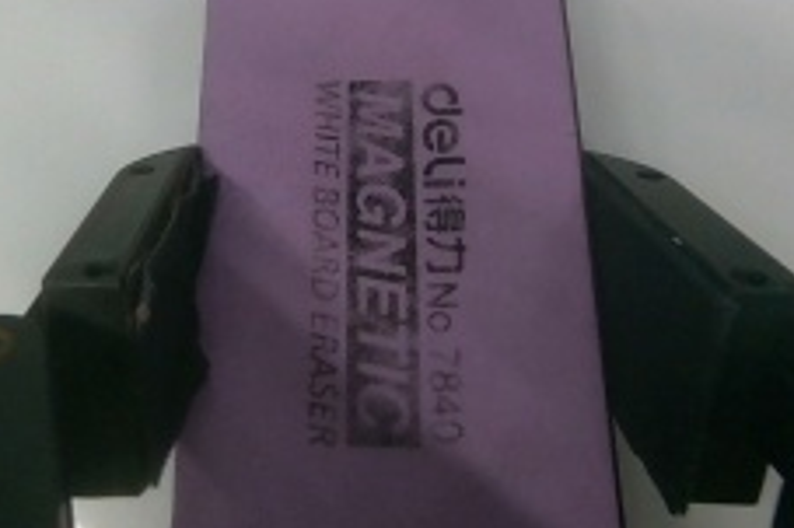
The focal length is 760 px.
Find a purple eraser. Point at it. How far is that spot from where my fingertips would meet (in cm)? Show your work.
Where the fingertips would meet: pixel (370, 215), depth ≈ 11.2 cm
Purple eraser: pixel (397, 459), depth ≈ 7.7 cm
Ahead = object depth - fingertip depth = 7.7 - 11.2 = -3.5 cm
Right of the fingertips ≈ 0.0 cm
Down from the fingertips ≈ 2.3 cm
Straight-line distance = √(ahead² + right² + down²) = √((-3.5)² + 0.0² + 2.3²) = 4.2 cm
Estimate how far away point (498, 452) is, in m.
0.076
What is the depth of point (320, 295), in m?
0.083
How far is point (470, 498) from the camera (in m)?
0.075
